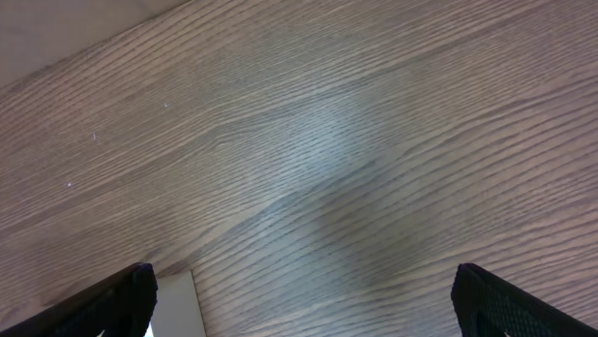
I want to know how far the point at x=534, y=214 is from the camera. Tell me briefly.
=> About 0.318 metres from the camera.
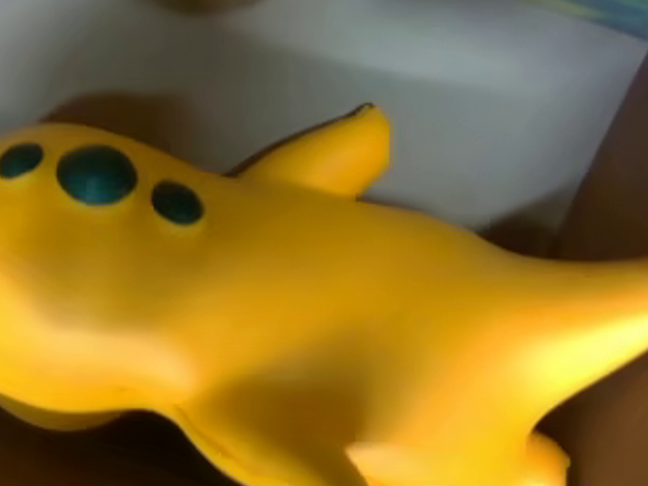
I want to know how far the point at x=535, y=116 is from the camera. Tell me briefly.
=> About 0.176 metres from the camera.
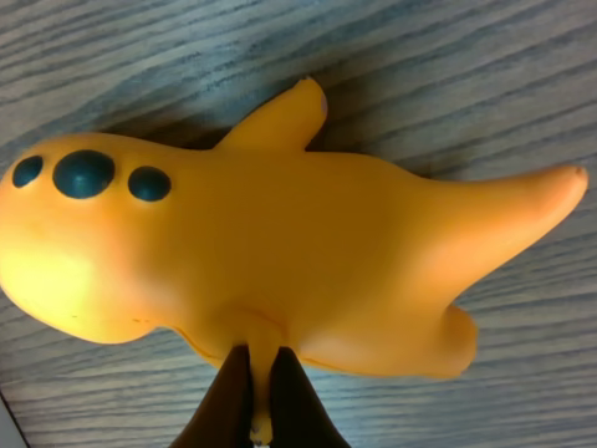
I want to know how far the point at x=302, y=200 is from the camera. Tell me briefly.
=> About 0.117 metres from the camera.
